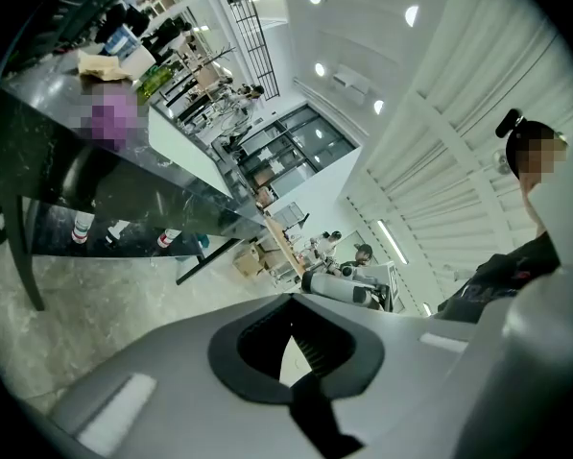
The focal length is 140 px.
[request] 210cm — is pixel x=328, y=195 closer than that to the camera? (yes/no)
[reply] no
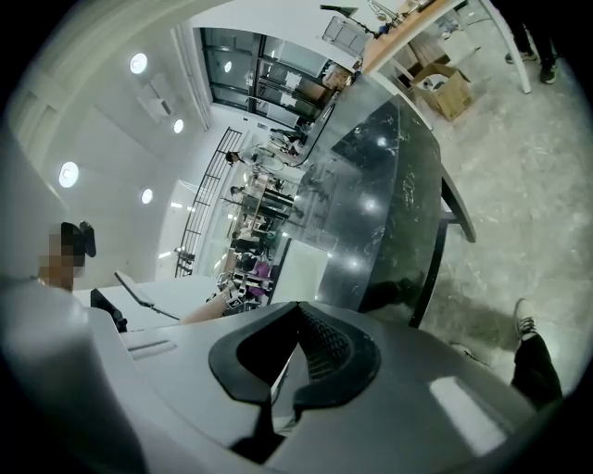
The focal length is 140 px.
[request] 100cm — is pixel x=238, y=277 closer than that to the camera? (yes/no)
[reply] yes
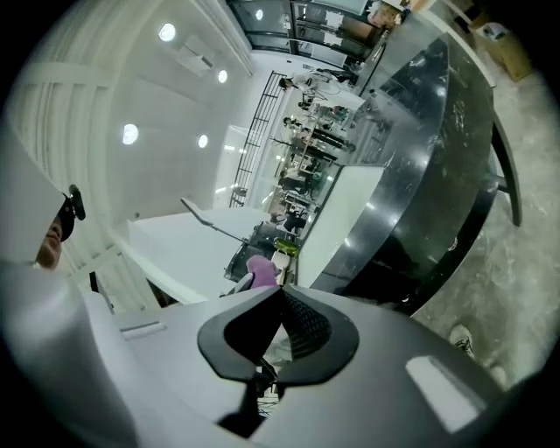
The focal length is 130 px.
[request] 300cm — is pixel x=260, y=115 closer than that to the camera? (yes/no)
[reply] no
